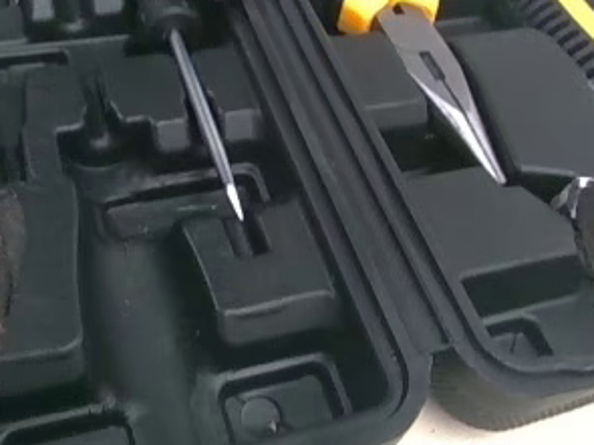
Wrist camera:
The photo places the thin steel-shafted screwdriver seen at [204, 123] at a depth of 8 inches.
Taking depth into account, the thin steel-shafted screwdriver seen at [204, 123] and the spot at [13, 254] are 5 inches apart.
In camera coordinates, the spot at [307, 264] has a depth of 8 inches.
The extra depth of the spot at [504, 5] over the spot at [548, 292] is 3 inches.
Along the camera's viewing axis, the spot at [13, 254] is 4 inches out.
